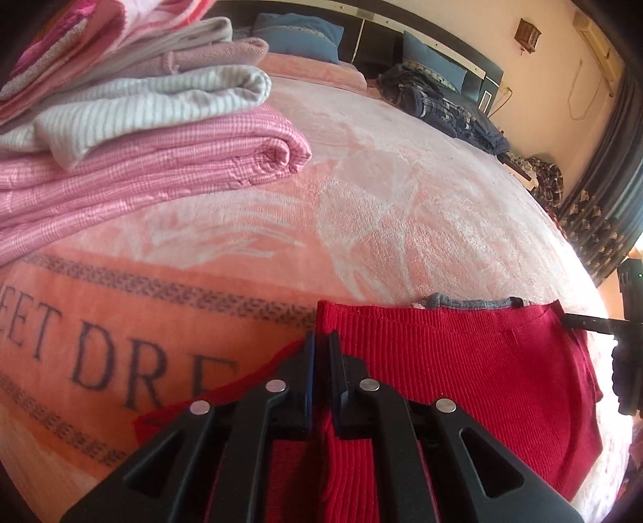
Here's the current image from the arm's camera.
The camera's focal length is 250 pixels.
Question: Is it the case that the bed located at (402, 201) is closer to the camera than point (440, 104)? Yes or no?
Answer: yes

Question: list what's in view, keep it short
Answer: Bed, folded fabrics, red ribbed garment, blue pillows, dark clothes, curtain, black gripper.

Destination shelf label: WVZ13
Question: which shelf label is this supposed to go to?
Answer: It should go to shelf WVZ13.

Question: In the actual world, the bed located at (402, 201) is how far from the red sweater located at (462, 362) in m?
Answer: 0.195 meters

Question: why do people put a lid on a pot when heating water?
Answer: A lid traps heat and steam, so the water boils faster.

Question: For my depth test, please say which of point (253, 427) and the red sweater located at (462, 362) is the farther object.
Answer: the red sweater located at (462, 362)

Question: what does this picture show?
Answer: A black gripper reaches toward a red knit garment on a bed that also holds a stack of folded fabrics.

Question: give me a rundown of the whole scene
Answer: A black gripper is positioned over a red ribbed knit item on a bed with a peach and white cover. A stack of folded pink and white fabrics sits on the left. Blue pillows and some dark clothes are near the headboard, with a dark curtain on the right.

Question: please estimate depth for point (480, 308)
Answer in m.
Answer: 0.190 meters

